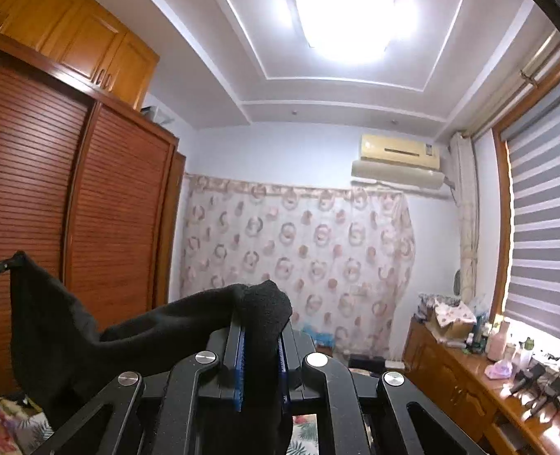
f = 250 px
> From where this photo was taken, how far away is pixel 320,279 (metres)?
Around 2.246 m.
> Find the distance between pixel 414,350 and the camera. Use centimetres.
It's roughly 178.3 cm from the lens.
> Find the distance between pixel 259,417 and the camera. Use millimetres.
It's about 83 mm away.
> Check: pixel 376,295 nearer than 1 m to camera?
No.
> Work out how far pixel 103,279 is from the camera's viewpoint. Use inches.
Around 42.2 in.
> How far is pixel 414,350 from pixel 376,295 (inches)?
That's roughly 24.8 in.
